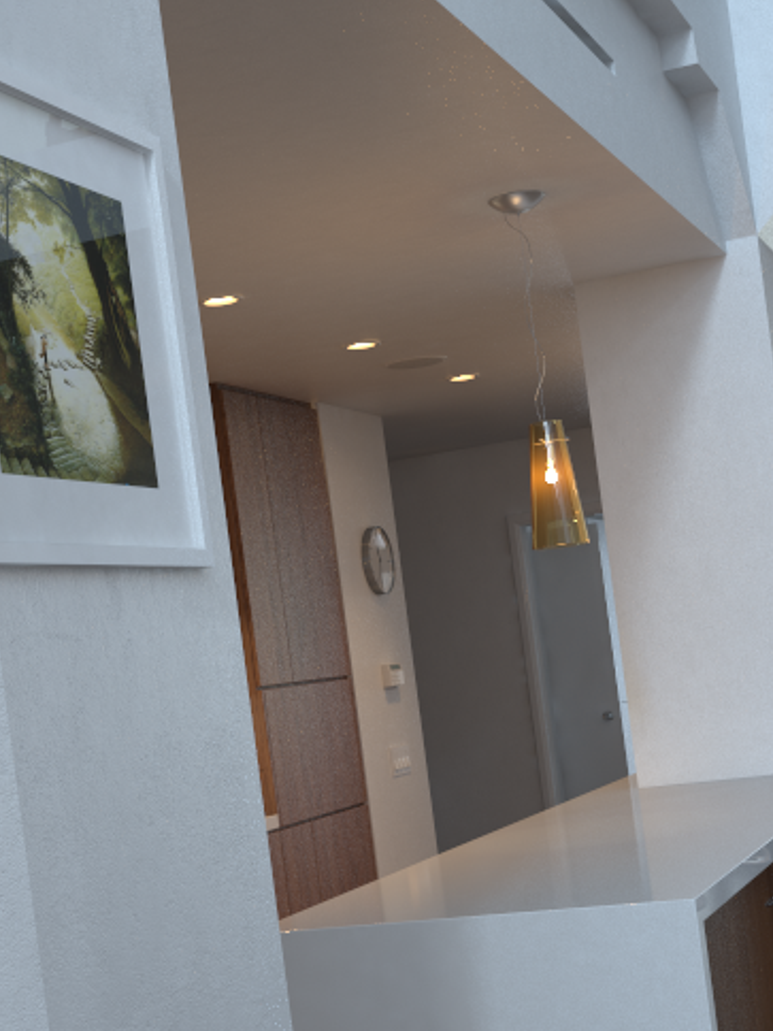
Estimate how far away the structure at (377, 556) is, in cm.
833.1
